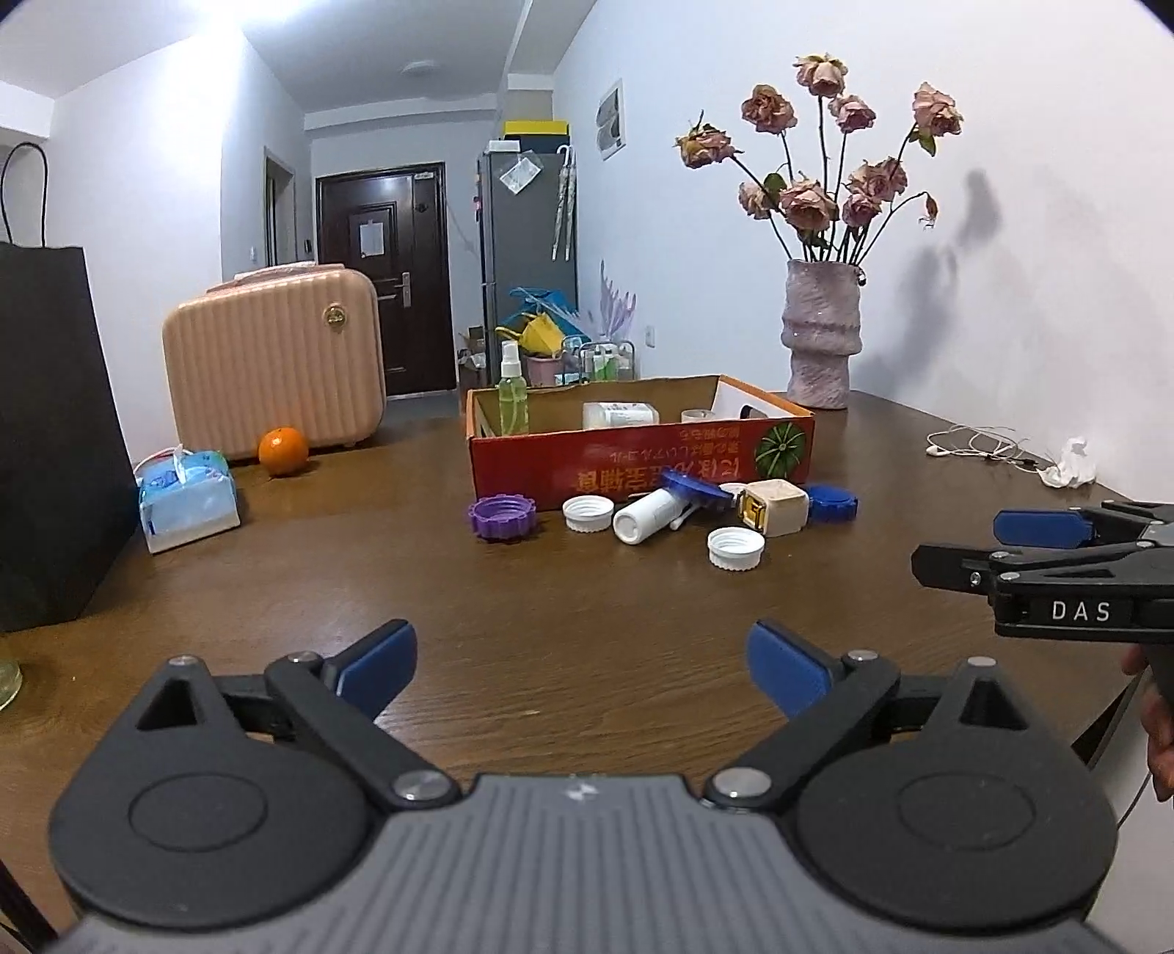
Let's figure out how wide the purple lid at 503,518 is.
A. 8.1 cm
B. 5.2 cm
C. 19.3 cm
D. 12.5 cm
B

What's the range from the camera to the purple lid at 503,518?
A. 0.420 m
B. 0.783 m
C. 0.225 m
A

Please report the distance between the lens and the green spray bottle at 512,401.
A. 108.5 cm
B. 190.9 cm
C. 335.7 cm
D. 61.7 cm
D

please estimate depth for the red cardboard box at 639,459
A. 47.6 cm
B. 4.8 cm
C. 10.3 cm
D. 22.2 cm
A

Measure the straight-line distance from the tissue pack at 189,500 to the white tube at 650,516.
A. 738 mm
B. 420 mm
B

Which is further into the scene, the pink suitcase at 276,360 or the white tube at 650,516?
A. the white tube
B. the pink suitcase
B

